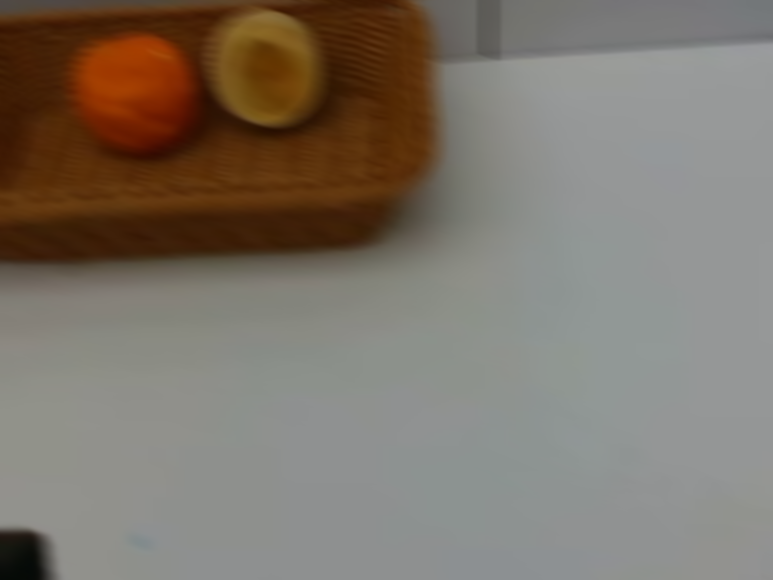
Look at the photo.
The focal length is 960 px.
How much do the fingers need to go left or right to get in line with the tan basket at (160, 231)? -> Left: 120 mm
